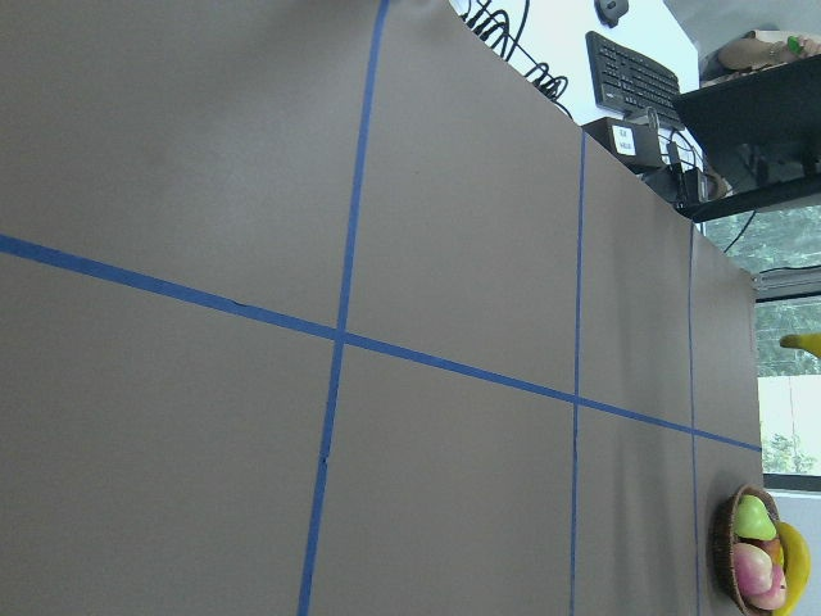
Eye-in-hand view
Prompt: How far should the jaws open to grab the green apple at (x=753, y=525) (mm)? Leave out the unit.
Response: 57

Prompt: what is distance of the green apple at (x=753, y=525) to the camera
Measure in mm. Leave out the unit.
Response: 1033

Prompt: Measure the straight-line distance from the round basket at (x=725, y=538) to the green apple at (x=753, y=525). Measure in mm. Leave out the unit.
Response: 55

